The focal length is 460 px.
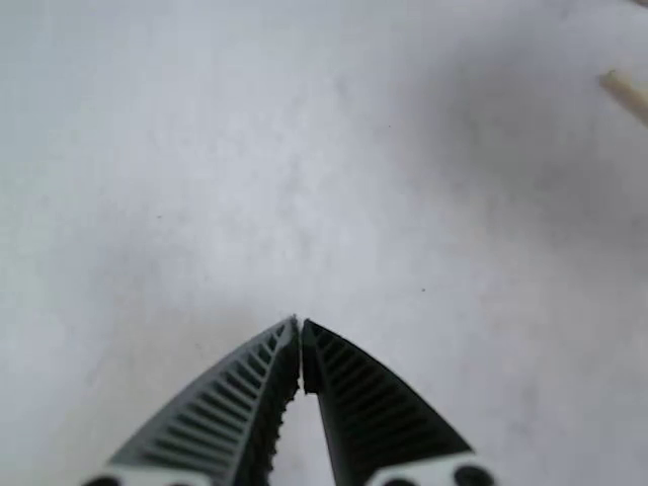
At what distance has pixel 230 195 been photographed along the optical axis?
19.5 cm

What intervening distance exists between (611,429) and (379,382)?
0.095 m

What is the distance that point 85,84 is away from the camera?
22.9cm

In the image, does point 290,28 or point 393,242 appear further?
point 290,28

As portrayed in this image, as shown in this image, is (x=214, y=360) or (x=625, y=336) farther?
(x=214, y=360)

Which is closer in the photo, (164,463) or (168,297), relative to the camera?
(164,463)

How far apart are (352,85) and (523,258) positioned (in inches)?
3.94

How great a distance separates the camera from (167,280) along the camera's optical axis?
0.624 ft

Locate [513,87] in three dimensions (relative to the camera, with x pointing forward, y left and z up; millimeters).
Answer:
(182, -75, 61)

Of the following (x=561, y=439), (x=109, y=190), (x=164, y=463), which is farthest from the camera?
(x=109, y=190)

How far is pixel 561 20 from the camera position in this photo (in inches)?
7.30

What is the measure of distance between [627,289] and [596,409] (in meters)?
0.041

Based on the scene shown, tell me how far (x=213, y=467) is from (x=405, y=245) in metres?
0.114

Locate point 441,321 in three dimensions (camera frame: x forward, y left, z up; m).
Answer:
(0.164, -0.042, -0.028)

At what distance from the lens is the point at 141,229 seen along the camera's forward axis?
0.654 feet

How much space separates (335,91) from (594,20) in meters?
0.107

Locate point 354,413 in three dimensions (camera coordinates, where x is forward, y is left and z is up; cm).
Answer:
(9.2, -0.6, -3.5)

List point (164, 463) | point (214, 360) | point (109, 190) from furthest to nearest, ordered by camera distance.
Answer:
point (109, 190)
point (214, 360)
point (164, 463)

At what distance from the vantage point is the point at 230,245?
0.189 meters

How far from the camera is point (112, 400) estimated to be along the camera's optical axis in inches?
7.14

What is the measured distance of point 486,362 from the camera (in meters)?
0.157

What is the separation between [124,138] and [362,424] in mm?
182

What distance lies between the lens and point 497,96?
0.598 feet
